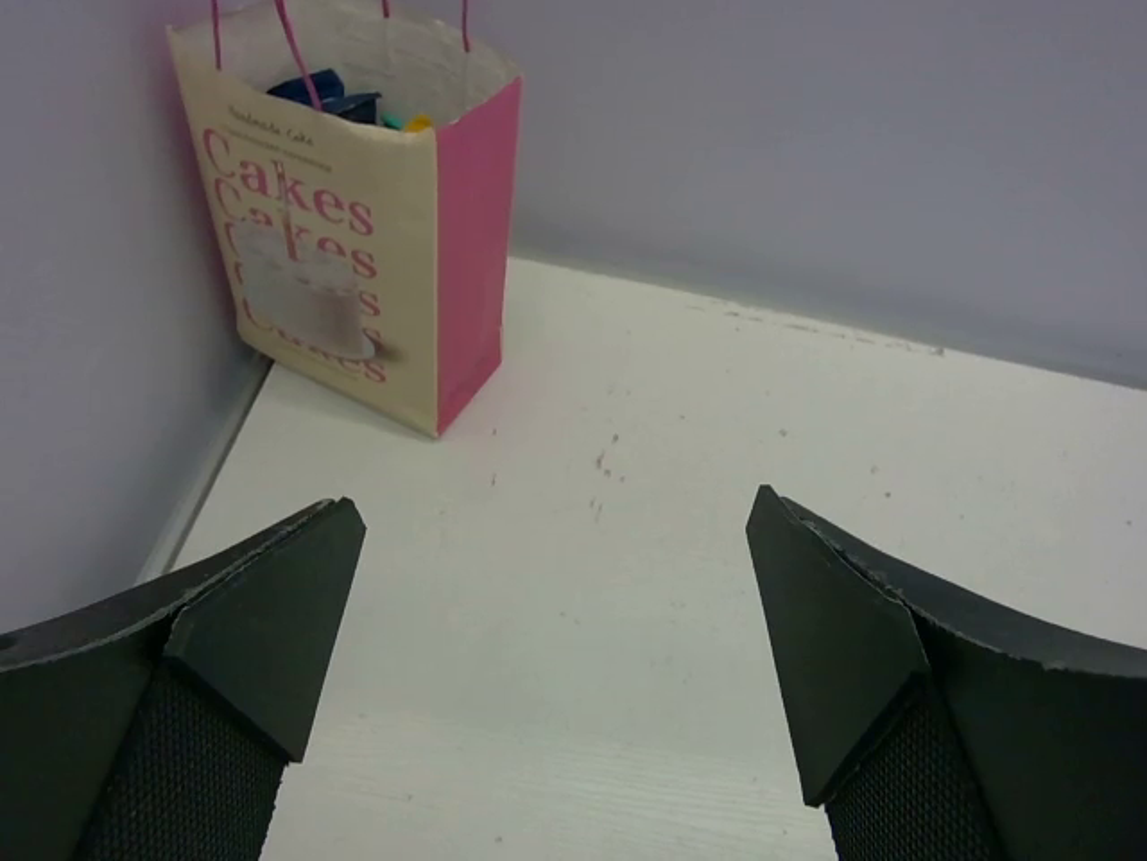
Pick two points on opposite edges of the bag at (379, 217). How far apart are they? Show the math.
Physical size: about 20.8 cm
Edge pixels: (214, 217), (509, 217)
Size in the image = 509 - 214 = 295 px
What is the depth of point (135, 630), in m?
0.083
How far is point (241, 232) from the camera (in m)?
0.489
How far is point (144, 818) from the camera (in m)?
0.082
